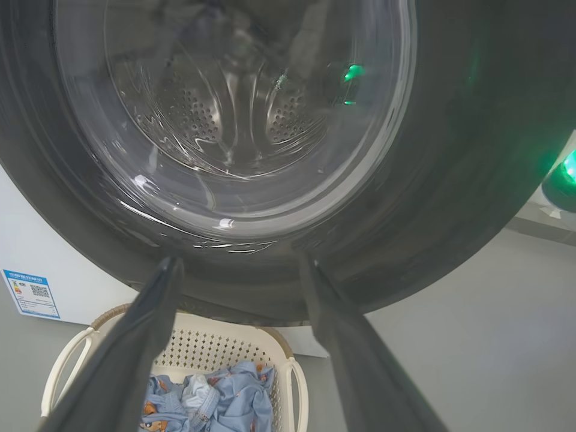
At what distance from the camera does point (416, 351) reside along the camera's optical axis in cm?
66.7

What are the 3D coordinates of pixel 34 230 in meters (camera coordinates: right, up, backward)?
(-0.321, -0.019, -0.340)

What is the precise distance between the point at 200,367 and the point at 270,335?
141 mm

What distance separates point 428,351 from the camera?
0.675 m

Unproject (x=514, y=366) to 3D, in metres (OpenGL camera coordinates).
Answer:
(0.496, -0.332, -0.709)

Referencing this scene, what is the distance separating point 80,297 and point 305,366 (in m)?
0.399

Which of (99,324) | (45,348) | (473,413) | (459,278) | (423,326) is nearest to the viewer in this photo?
(99,324)

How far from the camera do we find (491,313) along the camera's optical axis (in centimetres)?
84.2

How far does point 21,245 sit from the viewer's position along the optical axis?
13.85 inches

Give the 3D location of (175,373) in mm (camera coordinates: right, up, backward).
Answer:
(-178, -251, -463)

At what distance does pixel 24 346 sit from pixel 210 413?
334 millimetres

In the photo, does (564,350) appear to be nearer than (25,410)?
No

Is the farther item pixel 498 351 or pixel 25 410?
pixel 498 351

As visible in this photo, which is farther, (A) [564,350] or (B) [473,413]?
(A) [564,350]

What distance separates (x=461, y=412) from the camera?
58.0 cm

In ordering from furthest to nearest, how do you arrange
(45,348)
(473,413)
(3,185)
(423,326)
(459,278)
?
1. (459,278)
2. (423,326)
3. (473,413)
4. (45,348)
5. (3,185)

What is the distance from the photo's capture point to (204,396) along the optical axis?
0.357 m

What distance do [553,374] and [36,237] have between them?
3.440 feet

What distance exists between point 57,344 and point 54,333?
0.072 feet

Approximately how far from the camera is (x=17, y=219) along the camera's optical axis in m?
0.330

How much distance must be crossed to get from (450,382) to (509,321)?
32.5cm

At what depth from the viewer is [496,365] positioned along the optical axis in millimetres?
700

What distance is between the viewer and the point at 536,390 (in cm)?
67.2
